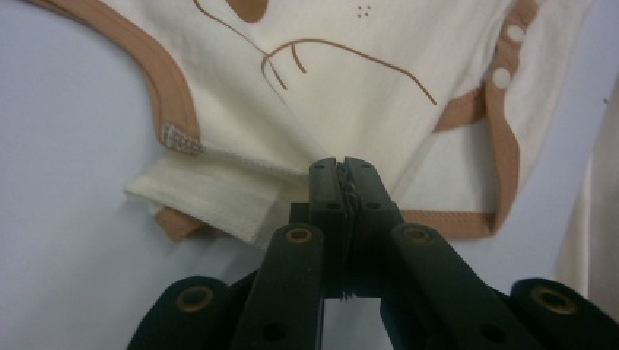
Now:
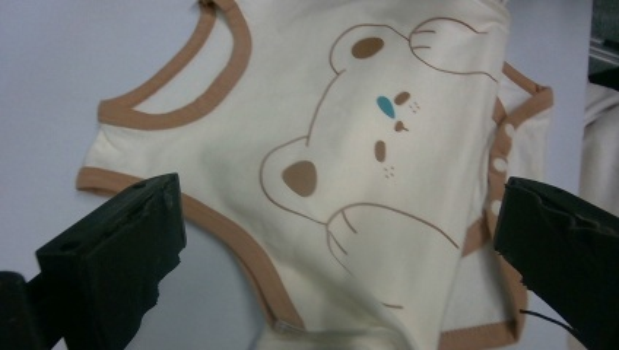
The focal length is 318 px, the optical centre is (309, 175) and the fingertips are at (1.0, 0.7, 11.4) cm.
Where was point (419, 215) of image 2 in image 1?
[391, 60]
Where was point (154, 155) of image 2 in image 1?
out of view
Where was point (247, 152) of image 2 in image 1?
out of view
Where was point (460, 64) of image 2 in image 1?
out of view
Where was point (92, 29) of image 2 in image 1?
out of view
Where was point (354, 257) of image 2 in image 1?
[295, 96]
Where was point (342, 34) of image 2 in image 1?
out of view
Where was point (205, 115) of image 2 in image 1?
out of view
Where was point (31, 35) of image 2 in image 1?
out of view
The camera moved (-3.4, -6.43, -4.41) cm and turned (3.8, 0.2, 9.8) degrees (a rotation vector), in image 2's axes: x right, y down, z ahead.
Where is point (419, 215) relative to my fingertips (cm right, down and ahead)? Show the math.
In image 1: (391, 60)
Lens distortion: small
With the camera's turn undone = (391, 60) rotated by (-3.8, -0.2, -9.8) degrees = (369, 72)
Parallax in y = 72 - 215 = -143 px
Pixels from centre = 72 - 175 = -103 px
Depth = (focal length · move down - pixels from centre · move ahead) / parallax = (318 · (-6.43) - (-103) · (-4.41)) / (-143) = (-2044.74 - 454.23) / (-143) = -2498.97 / (-143) = 17.5 cm
Right of the camera = (x - centre x) · depth / focal length = (419 - 309) · 17.5 / 318 = 6.1 cm
Down from the camera = (y - centre y) · depth / focal length = (215 - 175) · 17.5 / 318 = 2.2 cm
From the fingertips = (right, down, depth) - fingertips = (6.1, 2.2, 17.5) - (1.0, 0.7, 11.4) = (5.1, 1.5, 6.1) cm
Between the fingers? no
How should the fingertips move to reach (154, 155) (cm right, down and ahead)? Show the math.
In image 1: out of view, so can't triangulate
Depth ≈ 19.1 cm
Right of the camera = (x - centre x) · depth / focal length = (154 - 309) · 19.1 / 318 = -9.3 cm
Down from the camera = (y - centre y) · depth / focal length = (155 - 175) · 19.1 / 318 = -1.2 cm
From the fingertips = (right, down, depth) - fingertips = (-9.3, -1.2, 19.1) - (1.0, 0.7, 11.4) = (-10.3, -1.9, 7.7) cm
Between the fingers? no
